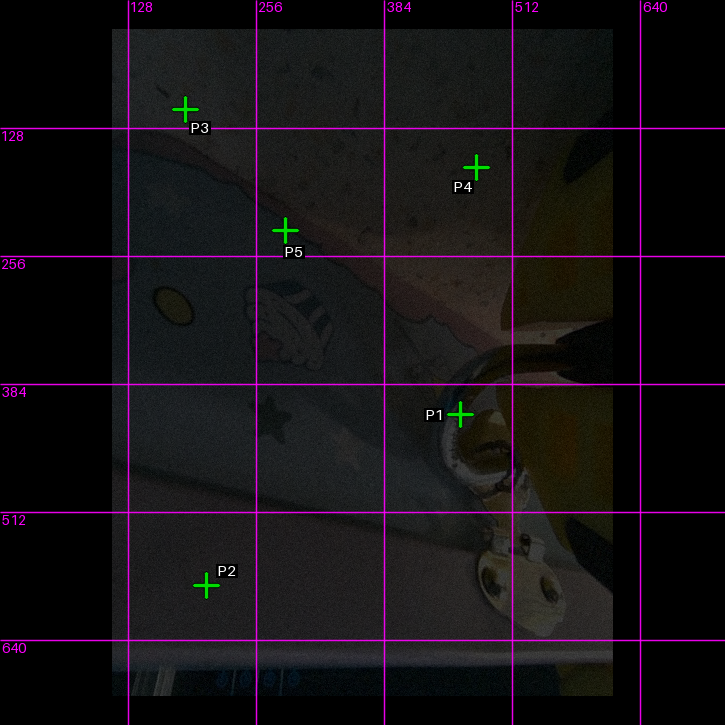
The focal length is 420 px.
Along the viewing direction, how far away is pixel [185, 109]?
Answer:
approx. 2.7 in
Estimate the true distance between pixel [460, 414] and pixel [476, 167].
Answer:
approx. 1.8 in
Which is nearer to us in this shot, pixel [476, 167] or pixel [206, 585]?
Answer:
pixel [206, 585]
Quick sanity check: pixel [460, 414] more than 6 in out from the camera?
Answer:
nope
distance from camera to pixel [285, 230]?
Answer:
approx. 3.2 in
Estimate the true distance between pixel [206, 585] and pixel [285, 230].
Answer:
approx. 2.4 in
